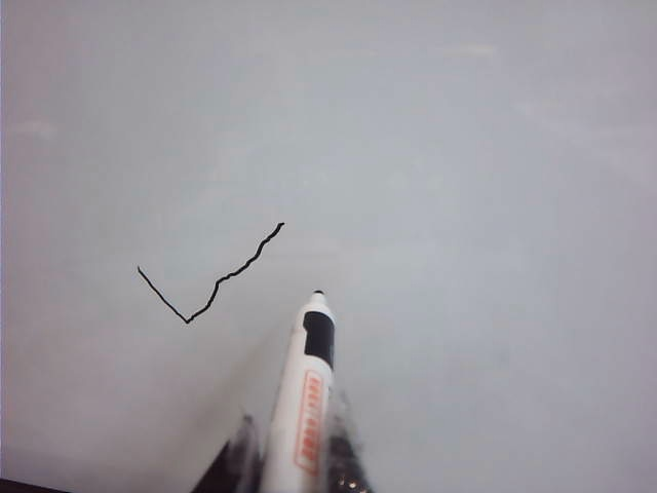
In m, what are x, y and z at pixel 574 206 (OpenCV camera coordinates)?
(0.117, -0.019, 0.229)

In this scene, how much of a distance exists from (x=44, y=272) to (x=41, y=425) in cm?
14.2

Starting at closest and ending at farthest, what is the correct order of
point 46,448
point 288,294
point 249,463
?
point 249,463 → point 288,294 → point 46,448

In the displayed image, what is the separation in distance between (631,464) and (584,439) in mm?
30

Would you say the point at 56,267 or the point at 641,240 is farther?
the point at 56,267

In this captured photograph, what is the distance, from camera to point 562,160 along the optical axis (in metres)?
0.224

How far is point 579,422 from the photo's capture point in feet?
0.870

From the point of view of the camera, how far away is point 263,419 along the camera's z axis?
327 mm

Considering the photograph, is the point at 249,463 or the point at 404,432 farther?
the point at 404,432

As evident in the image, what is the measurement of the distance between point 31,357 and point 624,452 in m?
0.415

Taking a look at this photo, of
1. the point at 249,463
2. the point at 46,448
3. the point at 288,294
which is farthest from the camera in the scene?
the point at 46,448

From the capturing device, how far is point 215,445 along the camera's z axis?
0.348 m

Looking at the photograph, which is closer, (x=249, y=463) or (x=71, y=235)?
(x=249, y=463)

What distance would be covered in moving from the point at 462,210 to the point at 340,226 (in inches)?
2.65

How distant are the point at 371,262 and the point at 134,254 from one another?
0.532 ft

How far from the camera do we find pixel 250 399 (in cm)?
32.6

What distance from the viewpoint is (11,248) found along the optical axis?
348 millimetres

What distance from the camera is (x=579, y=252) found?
0.770 feet

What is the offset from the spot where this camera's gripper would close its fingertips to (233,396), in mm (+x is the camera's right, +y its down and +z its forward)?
(-62, 70, 234)

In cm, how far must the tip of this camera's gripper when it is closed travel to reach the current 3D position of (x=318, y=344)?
3.8

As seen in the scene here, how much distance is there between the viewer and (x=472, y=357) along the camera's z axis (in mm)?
269

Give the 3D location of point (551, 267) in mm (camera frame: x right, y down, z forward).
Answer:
(111, 12, 241)

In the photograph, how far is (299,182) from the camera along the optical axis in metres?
0.264

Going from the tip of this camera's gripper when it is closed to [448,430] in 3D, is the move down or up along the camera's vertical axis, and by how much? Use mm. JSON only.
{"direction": "down", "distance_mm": 78}

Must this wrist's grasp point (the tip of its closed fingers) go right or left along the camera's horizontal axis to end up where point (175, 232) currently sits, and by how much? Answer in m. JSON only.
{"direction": "left", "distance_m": 0.093}

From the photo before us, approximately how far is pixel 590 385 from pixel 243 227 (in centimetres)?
21.5

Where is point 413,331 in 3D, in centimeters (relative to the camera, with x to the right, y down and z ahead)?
(4.6, 5.1, 27.4)
